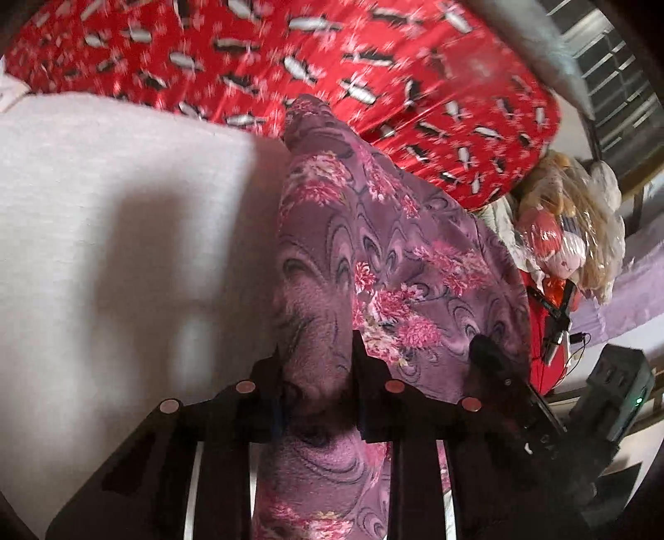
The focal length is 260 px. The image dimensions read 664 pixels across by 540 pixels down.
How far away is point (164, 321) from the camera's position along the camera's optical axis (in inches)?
5.74

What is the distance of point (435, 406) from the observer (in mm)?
67

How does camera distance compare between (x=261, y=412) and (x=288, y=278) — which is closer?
(x=261, y=412)

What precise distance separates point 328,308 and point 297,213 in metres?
0.051

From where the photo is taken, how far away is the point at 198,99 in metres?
0.261

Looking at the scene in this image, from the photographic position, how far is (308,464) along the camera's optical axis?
7.0cm

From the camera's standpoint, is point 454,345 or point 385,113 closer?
point 454,345

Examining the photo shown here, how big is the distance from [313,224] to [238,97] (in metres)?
0.276

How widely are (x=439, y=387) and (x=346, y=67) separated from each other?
33.8 cm

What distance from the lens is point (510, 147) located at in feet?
0.993

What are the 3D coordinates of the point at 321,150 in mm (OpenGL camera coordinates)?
(0, 78, -150)

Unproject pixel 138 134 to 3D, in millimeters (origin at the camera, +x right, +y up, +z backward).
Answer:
(-193, 147, -190)

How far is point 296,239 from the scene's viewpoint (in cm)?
11.7

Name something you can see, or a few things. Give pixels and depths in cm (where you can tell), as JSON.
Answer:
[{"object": "stuffed toy", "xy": [569, 224]}, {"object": "white textured cloth", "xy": [103, 232], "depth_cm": 14.0}]

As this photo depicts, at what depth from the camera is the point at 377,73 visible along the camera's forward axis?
237 millimetres

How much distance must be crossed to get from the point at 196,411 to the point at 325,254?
3.26 inches

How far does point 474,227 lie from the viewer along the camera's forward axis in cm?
21.7

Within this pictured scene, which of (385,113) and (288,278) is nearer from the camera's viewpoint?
(288,278)
